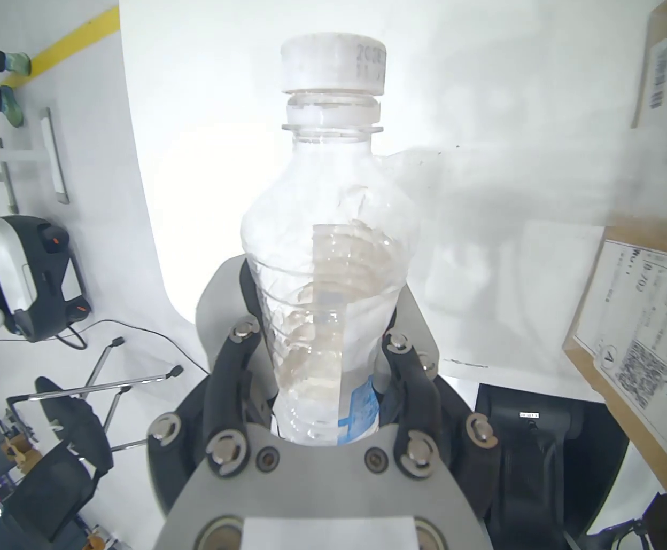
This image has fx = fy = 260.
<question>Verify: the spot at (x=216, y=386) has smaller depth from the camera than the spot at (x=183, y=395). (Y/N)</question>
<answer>Y</answer>
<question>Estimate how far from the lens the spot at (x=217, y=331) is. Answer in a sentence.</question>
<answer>The spot at (x=217, y=331) lies at roughly 0.099 metres from the camera.</answer>
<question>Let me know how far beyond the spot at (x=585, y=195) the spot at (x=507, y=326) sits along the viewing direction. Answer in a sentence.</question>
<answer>Taking the spot at (x=585, y=195) as the reference, the spot at (x=507, y=326) is farther away by 0.043 metres.</answer>
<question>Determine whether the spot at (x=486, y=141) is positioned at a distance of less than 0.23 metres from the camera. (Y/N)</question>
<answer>Y</answer>
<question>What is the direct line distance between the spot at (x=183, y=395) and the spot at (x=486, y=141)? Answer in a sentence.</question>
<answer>The segment joining the spot at (x=183, y=395) and the spot at (x=486, y=141) has a length of 1.759 metres.</answer>
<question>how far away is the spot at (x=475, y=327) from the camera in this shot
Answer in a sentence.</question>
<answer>The spot at (x=475, y=327) has a depth from the camera of 0.219 metres.</answer>
